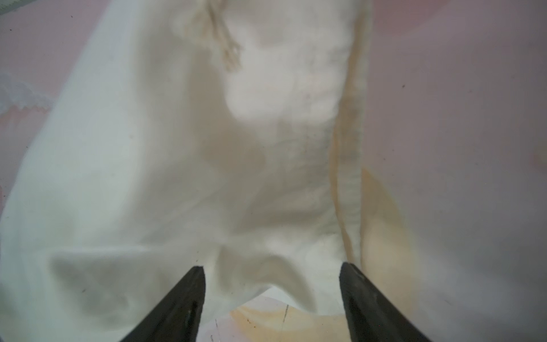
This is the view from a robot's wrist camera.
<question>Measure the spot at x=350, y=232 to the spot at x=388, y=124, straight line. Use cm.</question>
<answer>7.0 centimetres</answer>
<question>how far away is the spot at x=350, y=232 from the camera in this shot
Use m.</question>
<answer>0.128 metres</answer>
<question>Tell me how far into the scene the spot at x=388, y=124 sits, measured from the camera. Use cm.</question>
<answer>12.2 centimetres</answer>
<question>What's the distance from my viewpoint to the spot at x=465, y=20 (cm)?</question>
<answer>11.1 centimetres</answer>
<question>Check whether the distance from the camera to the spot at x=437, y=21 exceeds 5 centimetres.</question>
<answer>yes</answer>
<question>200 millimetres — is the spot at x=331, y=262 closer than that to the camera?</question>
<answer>yes</answer>
